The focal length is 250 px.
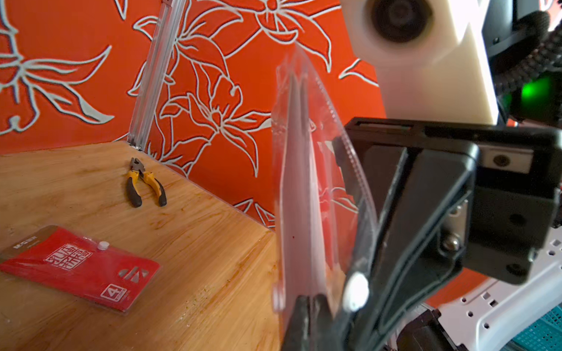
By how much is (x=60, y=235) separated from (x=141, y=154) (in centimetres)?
32.1

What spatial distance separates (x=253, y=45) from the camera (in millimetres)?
619

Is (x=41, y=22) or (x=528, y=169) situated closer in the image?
(x=528, y=169)

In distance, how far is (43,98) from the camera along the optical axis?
0.530m

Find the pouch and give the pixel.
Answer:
(309, 182)

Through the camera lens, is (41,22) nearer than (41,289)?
No

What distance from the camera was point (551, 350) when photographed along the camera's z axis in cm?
55.4

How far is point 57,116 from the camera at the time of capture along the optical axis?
1.853ft

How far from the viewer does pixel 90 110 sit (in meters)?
0.619

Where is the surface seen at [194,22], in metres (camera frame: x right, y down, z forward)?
(-0.219, -0.371, 0.658)

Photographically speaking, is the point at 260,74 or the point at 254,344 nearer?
the point at 254,344

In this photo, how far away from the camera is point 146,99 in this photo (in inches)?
28.36

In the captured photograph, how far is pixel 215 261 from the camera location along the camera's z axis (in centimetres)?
46.5

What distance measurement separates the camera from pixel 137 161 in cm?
61.3

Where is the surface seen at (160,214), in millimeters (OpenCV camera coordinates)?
(-229, 70, 517)

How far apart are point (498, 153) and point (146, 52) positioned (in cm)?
77.6

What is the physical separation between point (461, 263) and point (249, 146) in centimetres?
60.5

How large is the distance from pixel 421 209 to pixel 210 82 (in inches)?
26.54
